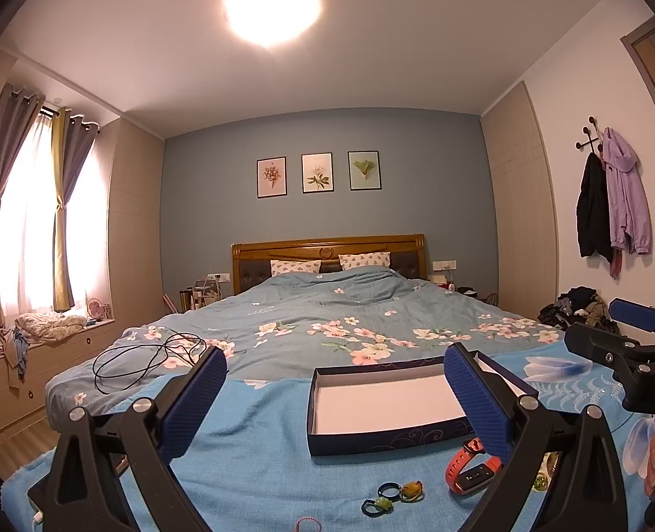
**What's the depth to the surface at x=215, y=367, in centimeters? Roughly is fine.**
10 centimeters

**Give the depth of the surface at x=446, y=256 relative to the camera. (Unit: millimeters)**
2475 millimeters

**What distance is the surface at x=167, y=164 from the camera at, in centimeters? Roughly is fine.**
259 centimeters

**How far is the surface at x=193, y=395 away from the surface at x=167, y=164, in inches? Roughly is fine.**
131 inches

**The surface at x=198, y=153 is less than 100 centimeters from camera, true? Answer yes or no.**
no

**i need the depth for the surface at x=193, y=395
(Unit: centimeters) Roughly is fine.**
8 centimeters

